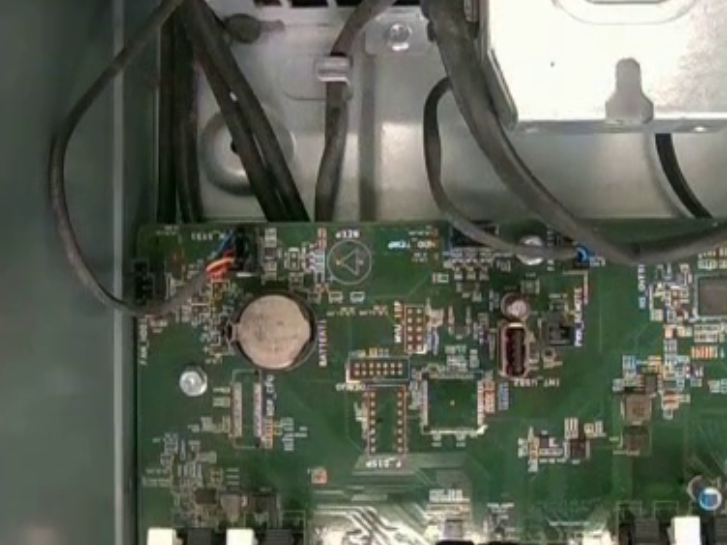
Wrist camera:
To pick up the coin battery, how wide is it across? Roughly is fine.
2 centimetres
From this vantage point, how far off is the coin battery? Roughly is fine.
21 centimetres
